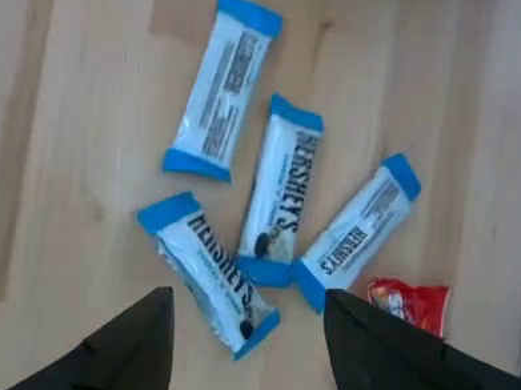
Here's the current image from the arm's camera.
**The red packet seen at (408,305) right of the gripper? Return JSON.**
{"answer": true}

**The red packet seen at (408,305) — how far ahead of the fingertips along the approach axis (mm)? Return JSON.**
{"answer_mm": 114}

